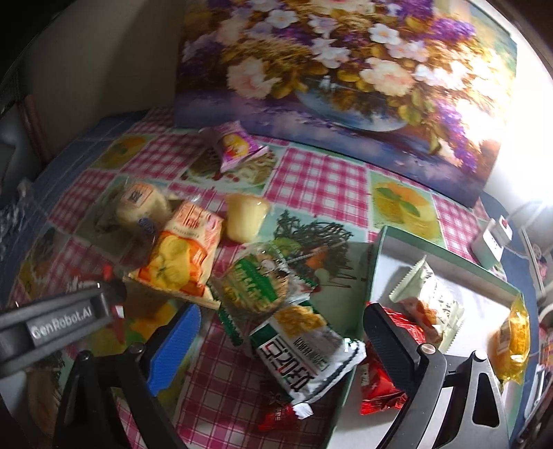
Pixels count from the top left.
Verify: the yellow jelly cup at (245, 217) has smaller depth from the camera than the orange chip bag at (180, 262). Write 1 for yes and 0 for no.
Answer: 0
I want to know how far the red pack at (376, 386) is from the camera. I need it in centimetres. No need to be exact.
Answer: 10 cm
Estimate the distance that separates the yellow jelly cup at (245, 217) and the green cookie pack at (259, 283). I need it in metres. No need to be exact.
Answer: 0.06 m
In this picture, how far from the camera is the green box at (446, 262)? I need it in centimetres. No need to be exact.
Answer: 19 cm
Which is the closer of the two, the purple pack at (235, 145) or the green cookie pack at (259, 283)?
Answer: The green cookie pack
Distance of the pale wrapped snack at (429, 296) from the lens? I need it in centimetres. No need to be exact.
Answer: 16 cm
